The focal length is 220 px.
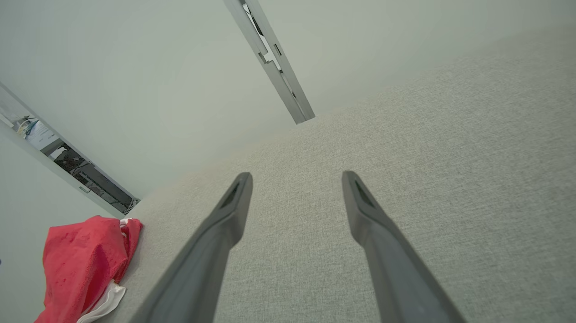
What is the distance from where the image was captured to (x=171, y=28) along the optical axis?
2.191 feet

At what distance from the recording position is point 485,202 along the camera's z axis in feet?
0.588

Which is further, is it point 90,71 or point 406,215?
point 90,71

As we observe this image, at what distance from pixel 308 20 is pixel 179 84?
0.479 meters

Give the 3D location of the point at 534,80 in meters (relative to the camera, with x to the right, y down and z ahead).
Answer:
(0.290, -0.096, 0.248)

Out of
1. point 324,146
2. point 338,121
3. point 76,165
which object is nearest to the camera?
point 324,146

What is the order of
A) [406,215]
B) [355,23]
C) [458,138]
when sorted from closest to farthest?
1. [406,215]
2. [458,138]
3. [355,23]

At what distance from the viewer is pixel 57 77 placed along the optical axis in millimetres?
802

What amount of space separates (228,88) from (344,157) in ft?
1.931

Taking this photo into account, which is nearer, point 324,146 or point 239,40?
point 324,146

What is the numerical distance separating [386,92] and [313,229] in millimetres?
297

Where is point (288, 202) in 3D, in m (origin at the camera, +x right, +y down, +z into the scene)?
(0.001, 0.053, 0.293)

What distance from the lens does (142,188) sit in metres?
1.133

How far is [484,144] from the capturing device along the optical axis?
0.714ft

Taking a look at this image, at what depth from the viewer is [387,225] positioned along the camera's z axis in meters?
0.078

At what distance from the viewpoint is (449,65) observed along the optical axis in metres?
0.374

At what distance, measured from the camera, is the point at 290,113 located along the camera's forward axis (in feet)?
2.619

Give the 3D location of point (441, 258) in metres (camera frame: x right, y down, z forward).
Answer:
(0.117, 0.074, 0.168)

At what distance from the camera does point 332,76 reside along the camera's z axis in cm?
70.4

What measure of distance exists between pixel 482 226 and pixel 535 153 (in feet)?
0.290

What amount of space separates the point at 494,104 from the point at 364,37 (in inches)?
18.80

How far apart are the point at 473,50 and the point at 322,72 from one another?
39.9cm

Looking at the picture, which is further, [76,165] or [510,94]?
[76,165]
